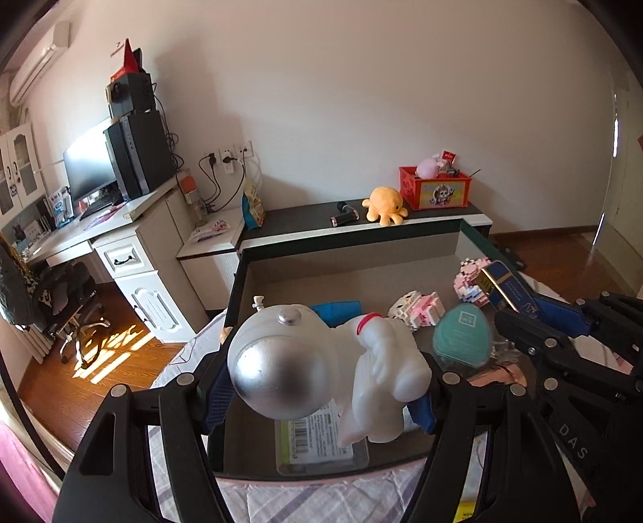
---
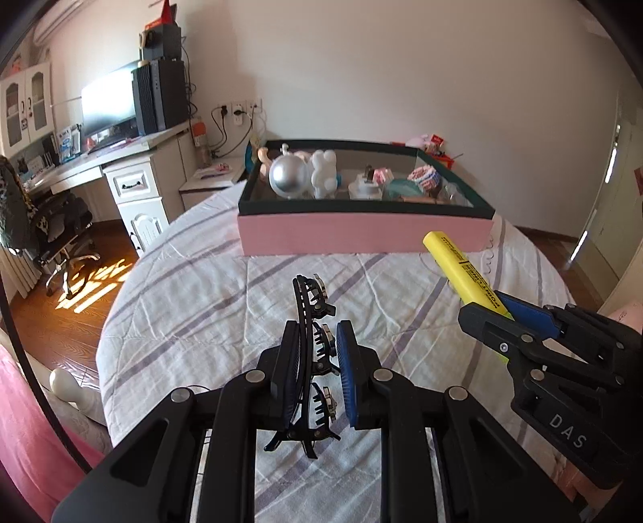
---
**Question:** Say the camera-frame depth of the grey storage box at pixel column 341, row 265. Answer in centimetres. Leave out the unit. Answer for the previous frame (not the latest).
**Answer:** 30

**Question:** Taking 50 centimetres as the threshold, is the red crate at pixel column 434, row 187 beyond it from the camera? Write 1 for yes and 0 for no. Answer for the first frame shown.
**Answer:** 1

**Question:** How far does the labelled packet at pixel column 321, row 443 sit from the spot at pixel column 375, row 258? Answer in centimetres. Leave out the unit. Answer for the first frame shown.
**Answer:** 22

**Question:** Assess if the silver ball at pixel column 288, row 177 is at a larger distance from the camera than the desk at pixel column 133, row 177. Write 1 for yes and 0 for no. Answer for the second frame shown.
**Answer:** 0

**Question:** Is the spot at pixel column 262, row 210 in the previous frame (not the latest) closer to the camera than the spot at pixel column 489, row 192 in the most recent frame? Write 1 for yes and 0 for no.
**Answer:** 1

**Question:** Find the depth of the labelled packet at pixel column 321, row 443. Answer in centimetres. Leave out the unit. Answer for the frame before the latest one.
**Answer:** 13

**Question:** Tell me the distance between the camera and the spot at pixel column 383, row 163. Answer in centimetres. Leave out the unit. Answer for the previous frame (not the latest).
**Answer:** 117

